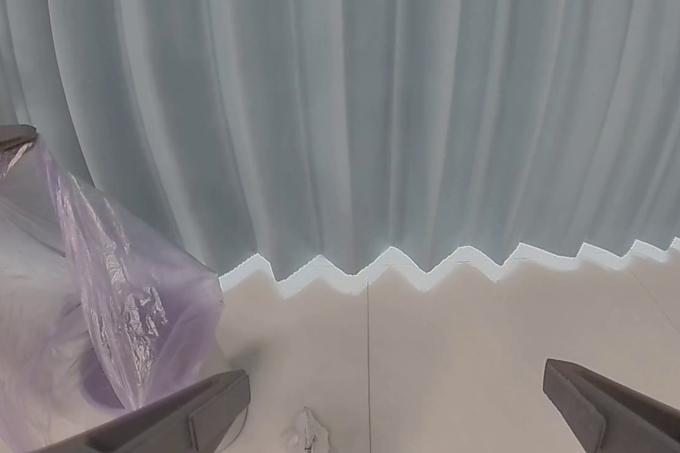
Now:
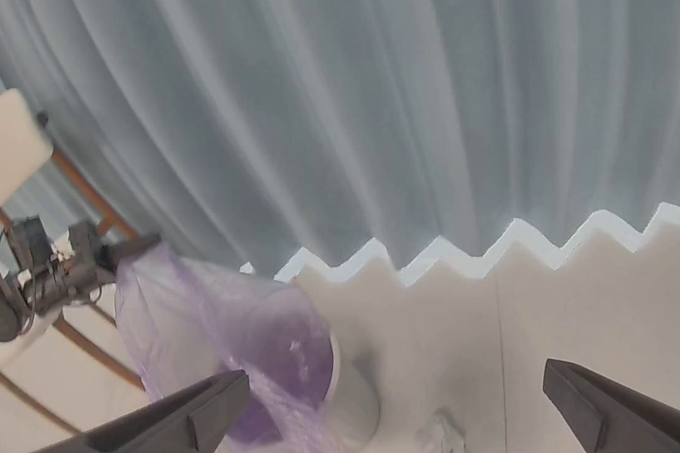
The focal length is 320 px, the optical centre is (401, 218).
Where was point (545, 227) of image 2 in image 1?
[415, 255]
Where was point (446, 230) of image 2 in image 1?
[326, 249]
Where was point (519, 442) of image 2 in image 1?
[383, 440]
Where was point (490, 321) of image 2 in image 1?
[359, 332]
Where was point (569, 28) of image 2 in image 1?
[448, 82]
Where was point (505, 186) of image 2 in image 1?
[384, 215]
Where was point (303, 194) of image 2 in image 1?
[199, 195]
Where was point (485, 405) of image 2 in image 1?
[351, 405]
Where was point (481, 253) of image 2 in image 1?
[356, 271]
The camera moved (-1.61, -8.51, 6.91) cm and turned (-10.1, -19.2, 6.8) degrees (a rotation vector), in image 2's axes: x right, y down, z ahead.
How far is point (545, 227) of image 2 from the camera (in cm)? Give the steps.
In image 1: (415, 255)
Lens distortion: too large to triangulate
Depth ≈ 67.5 cm
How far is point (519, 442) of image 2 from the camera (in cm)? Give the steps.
In image 1: (383, 440)
Lens distortion: too large to triangulate
Depth ≈ 43.0 cm
